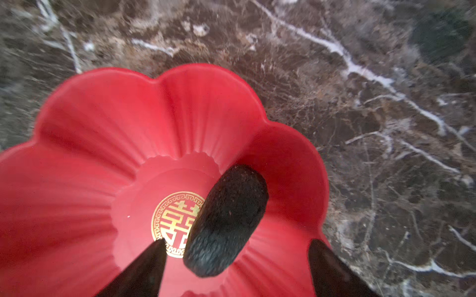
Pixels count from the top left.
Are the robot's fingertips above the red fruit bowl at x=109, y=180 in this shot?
no
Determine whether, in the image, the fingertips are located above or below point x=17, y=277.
above
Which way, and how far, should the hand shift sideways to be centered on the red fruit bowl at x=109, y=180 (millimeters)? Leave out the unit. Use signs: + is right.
-111
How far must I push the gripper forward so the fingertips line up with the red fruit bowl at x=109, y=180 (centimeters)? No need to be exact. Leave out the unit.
6
